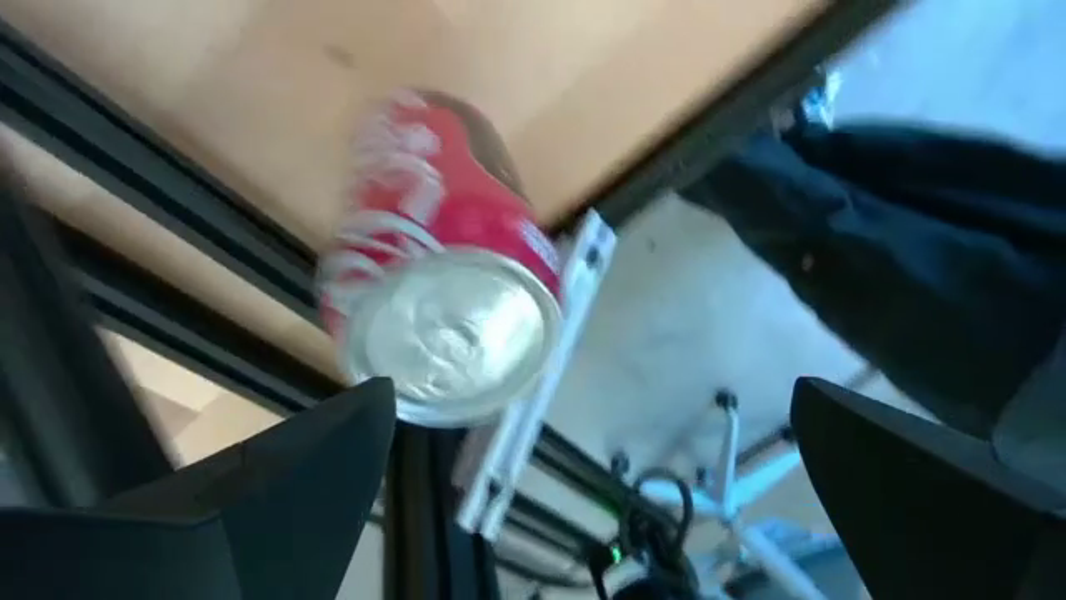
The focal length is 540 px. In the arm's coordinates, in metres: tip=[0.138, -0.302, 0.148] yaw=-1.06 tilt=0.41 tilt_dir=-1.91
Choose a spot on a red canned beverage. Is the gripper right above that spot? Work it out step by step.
Red canned beverage: at (437, 285)
Going straight down, the gripper lands at: (537, 295)
Error right in the picture ≈ -0.025 m
Error up in the picture ≈ 0.005 m
Picture right, in the arm's axes = (cos(yaw), sin(yaw)) = (cos(-1.06), sin(-1.06)) = (0.489, -0.872)
Picture up, in the arm's axes = (-sin(yaw), cos(yaw)) = (0.872, 0.489)
Move = error right × picture right + error up × picture up = -0.025 × (0.489, -0.872) + 0.005 × (0.872, 0.489) = (-0.008, 0.024) m
Goal = tip + move = (0.138, -0.302) + (-0.008, 0.024) = (0.130, -0.278) m
Distance to move = √((-0.008)² + 0.024²) = 0.025 m
Lined up (within 0.02 m)? 0.025 ≥ 0.02, so no
